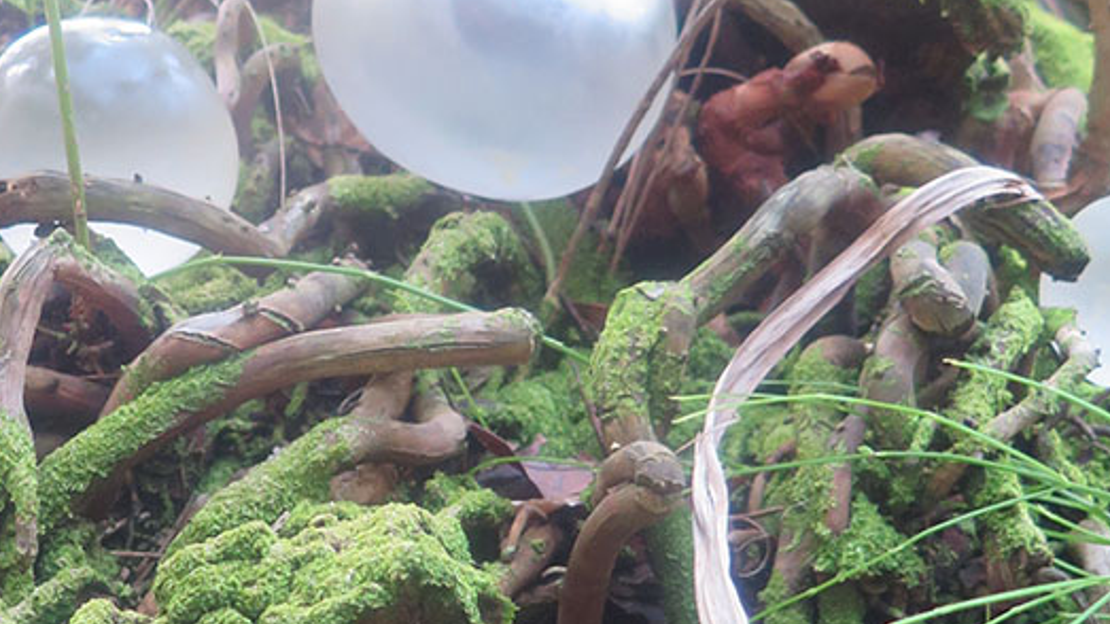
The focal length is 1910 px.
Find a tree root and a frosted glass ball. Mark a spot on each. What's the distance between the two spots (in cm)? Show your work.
Tree root: at (270, 374), depth ≈ 25.9 cm
Frosted glass ball: at (493, 20), depth ≈ 25.9 cm
Offset in the image plane ≈ 5.7 cm
Depth offset = 25.9 - 25.9 = 0.0 cm
Total distance = sqrt(offset in the image plane^2 + depth offset^2) = sqrt(5.7^2 + 0.0^2) = 5.7 cm
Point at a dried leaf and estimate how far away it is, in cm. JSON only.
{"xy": [718, 523], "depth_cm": 21.7}
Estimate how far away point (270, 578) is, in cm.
21.9
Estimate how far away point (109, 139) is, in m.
0.28
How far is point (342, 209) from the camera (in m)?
0.31
